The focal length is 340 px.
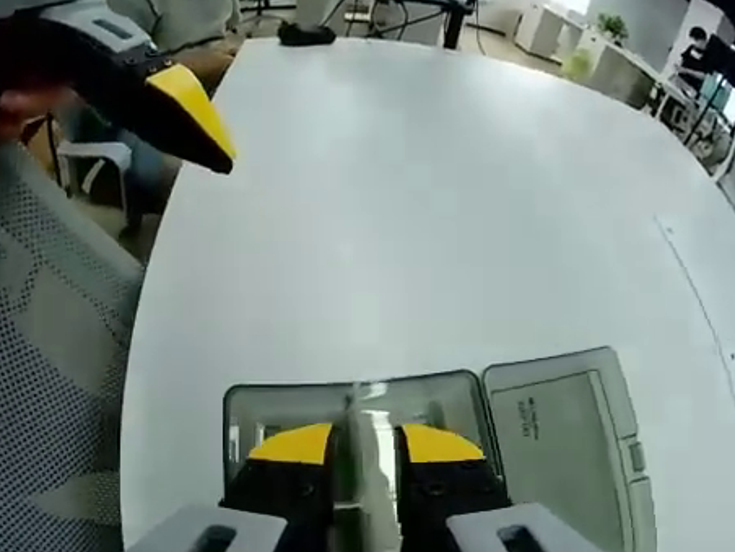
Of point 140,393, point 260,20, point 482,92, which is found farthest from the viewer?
point 260,20

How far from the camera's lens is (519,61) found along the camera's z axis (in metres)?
3.189

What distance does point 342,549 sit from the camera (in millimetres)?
129

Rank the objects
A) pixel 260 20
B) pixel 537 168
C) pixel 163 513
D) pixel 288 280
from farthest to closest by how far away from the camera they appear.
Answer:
pixel 260 20 > pixel 537 168 > pixel 288 280 > pixel 163 513

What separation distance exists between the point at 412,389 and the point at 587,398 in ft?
0.400

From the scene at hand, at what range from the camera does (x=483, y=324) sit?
0.225m

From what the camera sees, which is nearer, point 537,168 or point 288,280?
point 288,280

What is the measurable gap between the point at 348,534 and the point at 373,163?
0.291 metres

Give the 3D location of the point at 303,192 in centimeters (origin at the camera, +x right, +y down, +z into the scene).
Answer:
(-5.3, -6.9, 27.6)

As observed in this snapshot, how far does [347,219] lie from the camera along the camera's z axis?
264 millimetres

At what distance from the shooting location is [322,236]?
0.251 meters

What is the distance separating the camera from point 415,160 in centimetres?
32.3

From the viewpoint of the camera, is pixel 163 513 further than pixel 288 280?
No

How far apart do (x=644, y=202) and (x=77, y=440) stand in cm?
66.0

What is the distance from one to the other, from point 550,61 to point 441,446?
524.1 cm

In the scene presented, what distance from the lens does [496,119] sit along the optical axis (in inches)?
16.21

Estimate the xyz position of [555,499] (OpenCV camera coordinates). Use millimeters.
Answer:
(106, 123, 141)

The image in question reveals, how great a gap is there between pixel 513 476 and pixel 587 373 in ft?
0.292

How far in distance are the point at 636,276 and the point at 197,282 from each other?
1.324ft

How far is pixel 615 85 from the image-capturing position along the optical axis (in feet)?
9.094

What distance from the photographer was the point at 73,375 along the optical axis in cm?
14.9

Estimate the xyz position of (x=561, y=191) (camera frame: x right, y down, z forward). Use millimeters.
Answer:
(220, -94, 337)

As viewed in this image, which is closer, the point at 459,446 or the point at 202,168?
the point at 459,446
